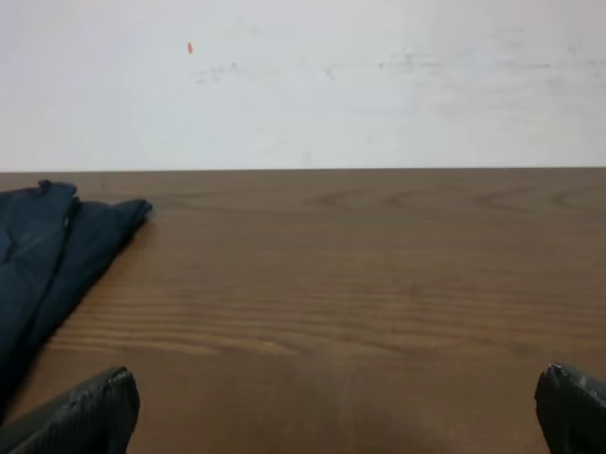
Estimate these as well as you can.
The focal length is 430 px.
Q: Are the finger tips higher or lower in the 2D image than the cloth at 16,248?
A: lower
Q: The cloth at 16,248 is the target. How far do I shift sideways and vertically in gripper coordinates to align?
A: left by 287mm / down by 102mm
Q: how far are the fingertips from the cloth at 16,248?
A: 401mm
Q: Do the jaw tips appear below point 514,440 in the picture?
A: no
